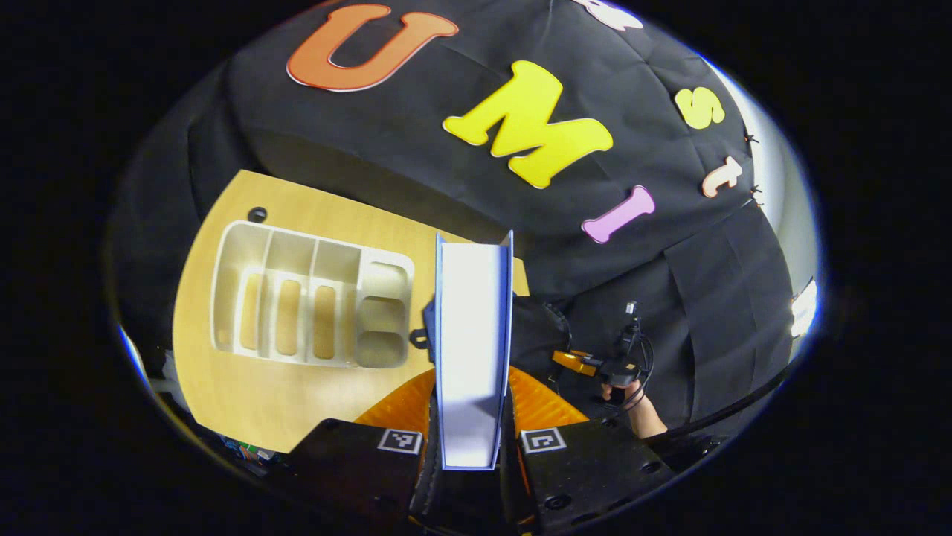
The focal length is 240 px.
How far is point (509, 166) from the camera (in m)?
0.538
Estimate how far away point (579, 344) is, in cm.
101.4
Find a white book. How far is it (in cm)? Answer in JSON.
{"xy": [474, 265], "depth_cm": 12.0}
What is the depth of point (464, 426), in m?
0.113
